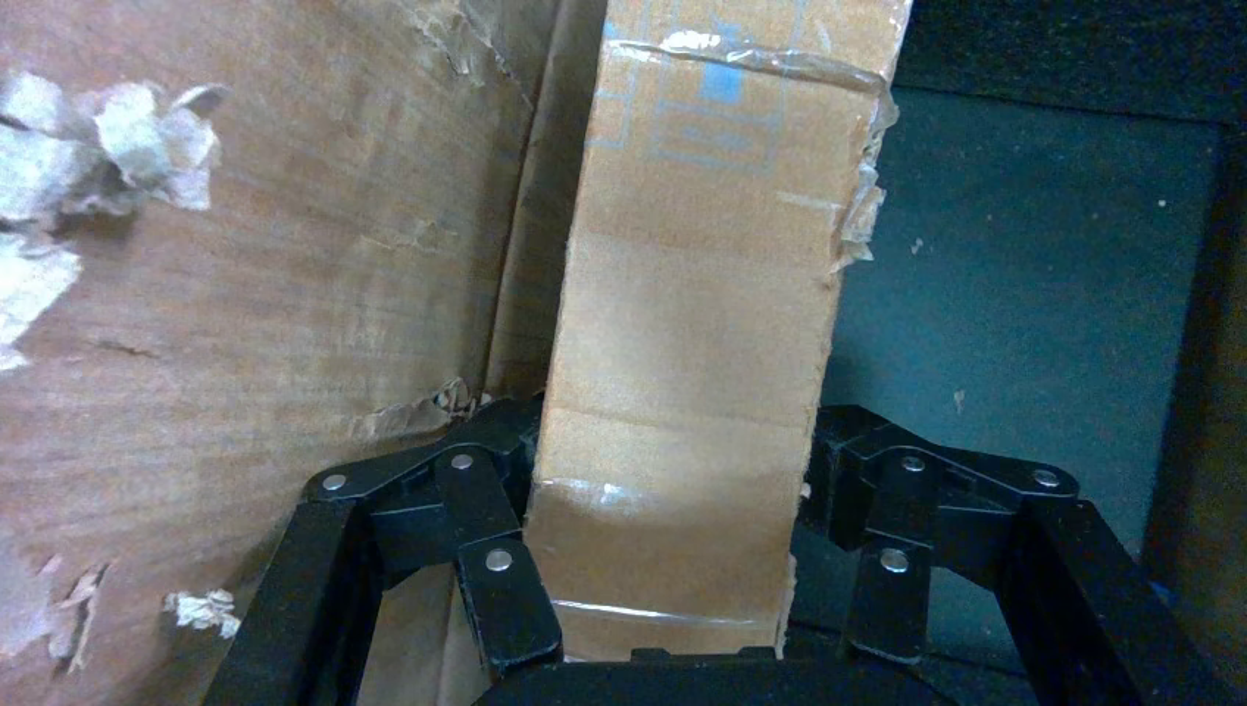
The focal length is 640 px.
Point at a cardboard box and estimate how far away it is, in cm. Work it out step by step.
Pixel: (730, 199)
Edges: (563, 299), (828, 343)
Span in the image = √((828 - 563)² + (343 - 299)²) = 269 px
Physical span ≈ 5.3 cm
Distance = focal length × physical span / span in the image = 640 × 5.3 / 269 = 12.6 cm
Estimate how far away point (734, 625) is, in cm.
13.1
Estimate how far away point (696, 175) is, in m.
0.123
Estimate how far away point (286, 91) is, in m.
0.095
